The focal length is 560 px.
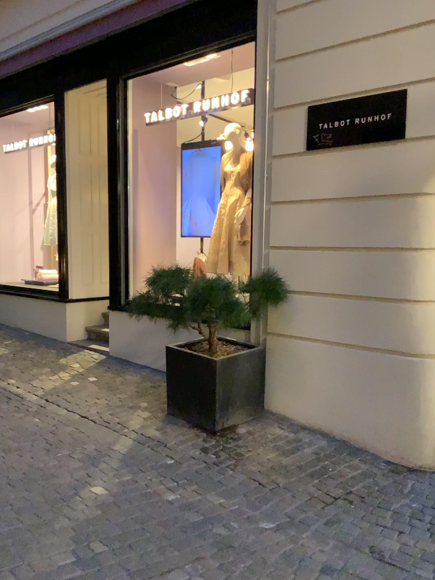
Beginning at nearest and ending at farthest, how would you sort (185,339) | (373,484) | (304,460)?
1. (373,484)
2. (304,460)
3. (185,339)

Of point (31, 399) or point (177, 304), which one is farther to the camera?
point (31, 399)

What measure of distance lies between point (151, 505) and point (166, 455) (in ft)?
2.49

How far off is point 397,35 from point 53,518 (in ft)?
12.4

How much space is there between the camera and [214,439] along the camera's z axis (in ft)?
13.9

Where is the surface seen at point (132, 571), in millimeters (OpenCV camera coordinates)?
(-378, 1255, 2467)

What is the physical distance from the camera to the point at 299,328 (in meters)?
4.63

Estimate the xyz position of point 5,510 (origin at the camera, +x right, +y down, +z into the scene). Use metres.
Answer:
(-1.11, 1.16, 2.88)

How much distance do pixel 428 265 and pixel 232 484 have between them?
200cm

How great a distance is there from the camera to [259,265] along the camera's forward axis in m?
4.78

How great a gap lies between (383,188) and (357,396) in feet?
5.18

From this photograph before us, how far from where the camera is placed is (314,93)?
4425mm

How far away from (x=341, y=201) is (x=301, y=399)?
1642 millimetres

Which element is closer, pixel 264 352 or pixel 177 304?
pixel 177 304

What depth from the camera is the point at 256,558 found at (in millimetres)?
2690

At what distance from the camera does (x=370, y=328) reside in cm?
422

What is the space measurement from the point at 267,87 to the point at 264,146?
0.48m

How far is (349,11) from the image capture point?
13.7ft

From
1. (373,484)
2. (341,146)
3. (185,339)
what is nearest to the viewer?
(373,484)

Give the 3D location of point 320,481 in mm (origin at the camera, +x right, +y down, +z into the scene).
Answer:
(668, 1248, 3642)

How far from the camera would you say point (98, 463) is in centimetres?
365

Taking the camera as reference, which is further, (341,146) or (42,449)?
(341,146)

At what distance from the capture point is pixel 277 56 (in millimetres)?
4653
